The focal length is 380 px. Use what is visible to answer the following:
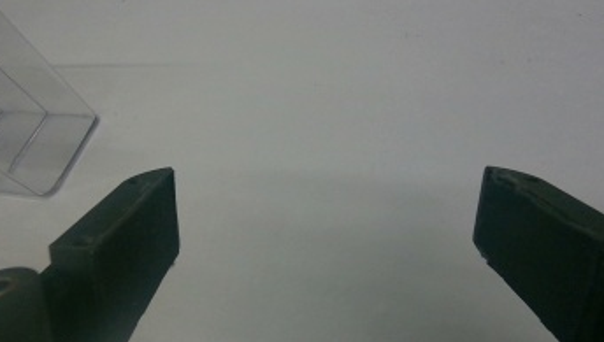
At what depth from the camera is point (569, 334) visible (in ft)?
0.24

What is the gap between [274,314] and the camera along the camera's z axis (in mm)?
146

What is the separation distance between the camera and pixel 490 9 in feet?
0.69

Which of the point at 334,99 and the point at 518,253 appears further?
the point at 334,99

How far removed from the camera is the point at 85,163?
0.21 metres

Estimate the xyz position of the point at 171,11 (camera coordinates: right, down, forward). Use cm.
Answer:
(-9.7, -11.9, 27.8)

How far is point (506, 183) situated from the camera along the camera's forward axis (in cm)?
8.8

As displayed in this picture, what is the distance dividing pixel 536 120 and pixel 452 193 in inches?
2.09

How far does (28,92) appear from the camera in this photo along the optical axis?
19.1 cm

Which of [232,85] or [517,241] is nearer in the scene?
[517,241]

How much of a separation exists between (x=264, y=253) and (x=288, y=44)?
0.13 meters

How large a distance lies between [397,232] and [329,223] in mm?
28

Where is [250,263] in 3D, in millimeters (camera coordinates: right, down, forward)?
(-22, 39, 159)

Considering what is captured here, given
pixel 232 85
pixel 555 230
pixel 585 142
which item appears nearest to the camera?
pixel 555 230

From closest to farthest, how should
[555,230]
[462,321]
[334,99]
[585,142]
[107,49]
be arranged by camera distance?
[555,230]
[462,321]
[585,142]
[334,99]
[107,49]

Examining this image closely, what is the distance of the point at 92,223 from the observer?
69 millimetres

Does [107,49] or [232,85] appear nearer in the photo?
[232,85]

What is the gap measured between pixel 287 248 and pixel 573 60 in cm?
16.1

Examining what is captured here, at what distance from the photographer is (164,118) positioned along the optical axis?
8.54 inches

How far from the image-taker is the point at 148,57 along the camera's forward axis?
9.93 inches

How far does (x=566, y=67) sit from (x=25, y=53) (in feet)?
0.85

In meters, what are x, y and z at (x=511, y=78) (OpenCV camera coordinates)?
(0.100, -0.045, 0.184)
